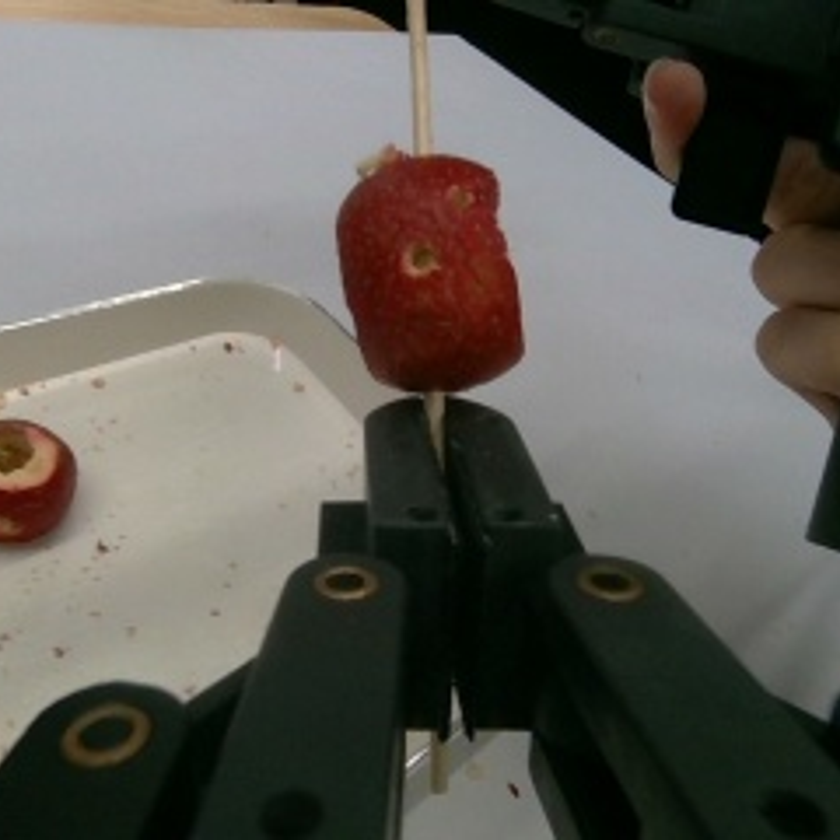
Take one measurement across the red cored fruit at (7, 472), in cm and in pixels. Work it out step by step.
Real span ≈ 2.8 cm
Edge pixels: (7, 421), (7, 540)
Span in the image = 540 − 421 = 119 px
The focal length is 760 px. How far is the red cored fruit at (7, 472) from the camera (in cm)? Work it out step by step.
Distance = focal length × real span ÷ span in the image = 760 × 2.8 ÷ 119 = 17.9 cm
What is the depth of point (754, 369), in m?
0.341
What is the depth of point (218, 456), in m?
0.212
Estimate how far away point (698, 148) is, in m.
0.152
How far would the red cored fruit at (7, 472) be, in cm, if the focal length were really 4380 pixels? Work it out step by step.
Distance = focal length × real span ÷ span in the image = 4380 × 2.8 ÷ 119 = 103.1 cm
